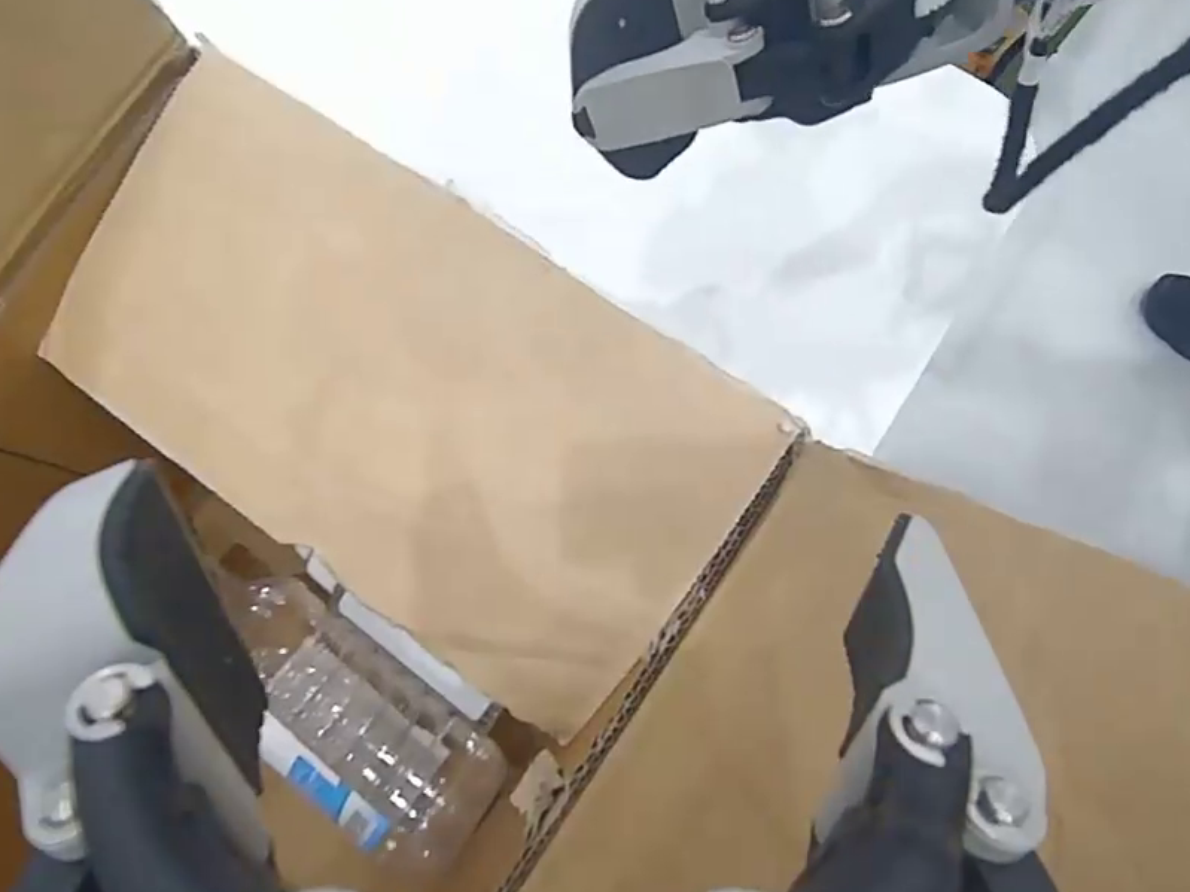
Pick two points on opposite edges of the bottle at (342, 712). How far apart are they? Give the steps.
Real span ~ 7.5 cm
Endpoints: (285, 778), (392, 656)
Span in the image = sqrt((392 - 285)**2 + (778 - 656)**2) = 162 px
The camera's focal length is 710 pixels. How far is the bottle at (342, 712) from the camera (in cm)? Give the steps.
Depth = focal length * real span / span in the image = 710 * 7.5 / 162 = 32.9 cm
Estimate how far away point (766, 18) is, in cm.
18.2
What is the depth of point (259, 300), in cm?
23.1
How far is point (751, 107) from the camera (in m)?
0.197
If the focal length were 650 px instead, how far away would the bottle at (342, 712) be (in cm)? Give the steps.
Depth = focal length * real span / span in the image = 650 * 7.5 / 162 = 30.1 cm
